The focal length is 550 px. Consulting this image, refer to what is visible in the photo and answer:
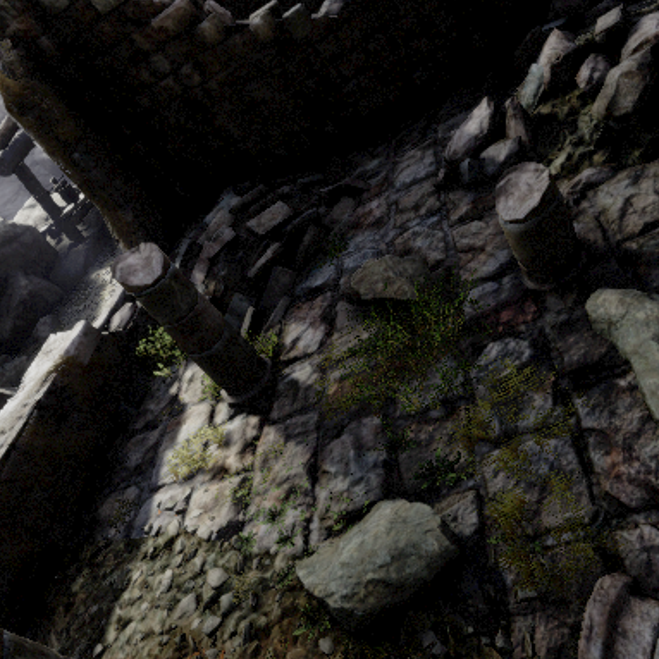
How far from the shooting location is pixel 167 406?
25.5ft

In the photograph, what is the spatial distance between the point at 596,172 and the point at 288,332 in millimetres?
4182

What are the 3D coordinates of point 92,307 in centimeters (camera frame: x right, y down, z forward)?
(-585, -58, 1351)

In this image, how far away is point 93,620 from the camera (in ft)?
19.1

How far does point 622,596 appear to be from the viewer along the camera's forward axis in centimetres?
338

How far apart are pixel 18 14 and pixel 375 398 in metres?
8.35

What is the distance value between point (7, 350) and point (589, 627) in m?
14.2

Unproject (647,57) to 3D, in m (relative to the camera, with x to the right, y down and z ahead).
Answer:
(3.44, -2.95, 5.77)

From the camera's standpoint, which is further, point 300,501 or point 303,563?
point 300,501

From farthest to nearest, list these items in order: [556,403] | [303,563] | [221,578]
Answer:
[221,578] > [303,563] > [556,403]

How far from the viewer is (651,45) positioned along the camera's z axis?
5927 millimetres

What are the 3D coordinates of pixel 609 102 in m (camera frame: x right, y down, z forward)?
(3.14, -2.55, 6.01)

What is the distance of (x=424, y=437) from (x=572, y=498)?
1.42 m

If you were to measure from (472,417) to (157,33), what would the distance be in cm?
800

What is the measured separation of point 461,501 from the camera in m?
4.64

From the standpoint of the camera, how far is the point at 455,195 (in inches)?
290

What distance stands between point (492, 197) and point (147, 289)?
4.32m

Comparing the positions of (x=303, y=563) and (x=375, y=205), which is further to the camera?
(x=375, y=205)

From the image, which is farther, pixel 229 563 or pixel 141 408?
pixel 141 408

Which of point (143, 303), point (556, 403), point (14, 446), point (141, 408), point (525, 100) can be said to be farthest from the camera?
point (141, 408)

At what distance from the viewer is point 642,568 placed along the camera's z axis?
367cm

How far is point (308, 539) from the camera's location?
17.1ft

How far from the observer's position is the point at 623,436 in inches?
166
